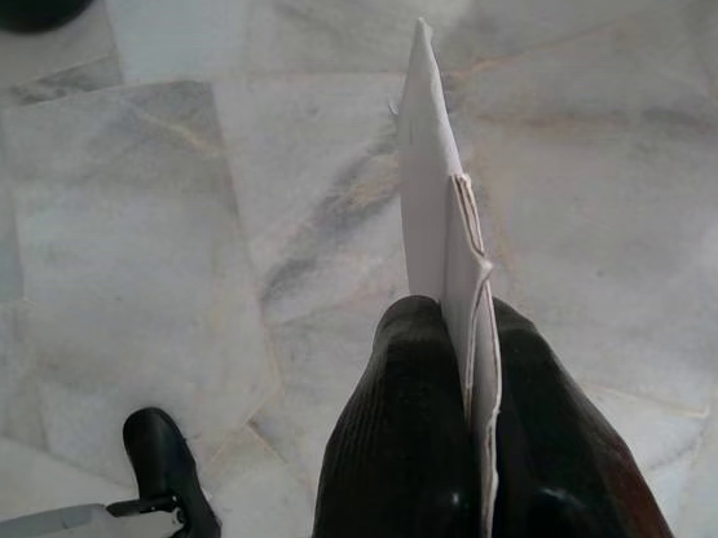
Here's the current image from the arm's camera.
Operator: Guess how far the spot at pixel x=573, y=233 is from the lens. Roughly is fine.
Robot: 659 mm
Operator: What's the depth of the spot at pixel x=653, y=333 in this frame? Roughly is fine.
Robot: 635 mm
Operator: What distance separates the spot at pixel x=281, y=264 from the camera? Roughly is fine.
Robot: 691 mm
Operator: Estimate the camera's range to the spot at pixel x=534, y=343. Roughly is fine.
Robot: 67 mm
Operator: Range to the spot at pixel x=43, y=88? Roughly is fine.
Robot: 786 mm
